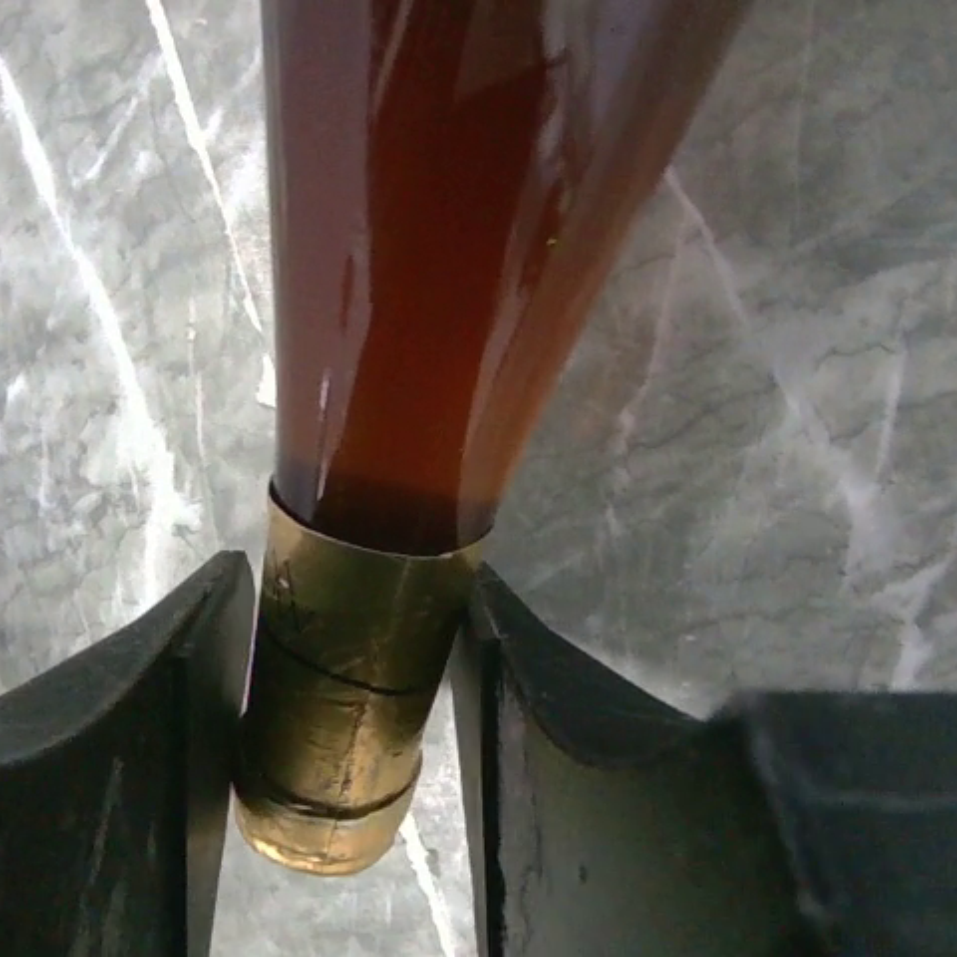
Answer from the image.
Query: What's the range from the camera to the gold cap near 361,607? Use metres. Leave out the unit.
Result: 0.109
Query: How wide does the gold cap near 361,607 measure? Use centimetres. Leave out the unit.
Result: 2.5
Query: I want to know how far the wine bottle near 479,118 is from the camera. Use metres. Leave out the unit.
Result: 0.082
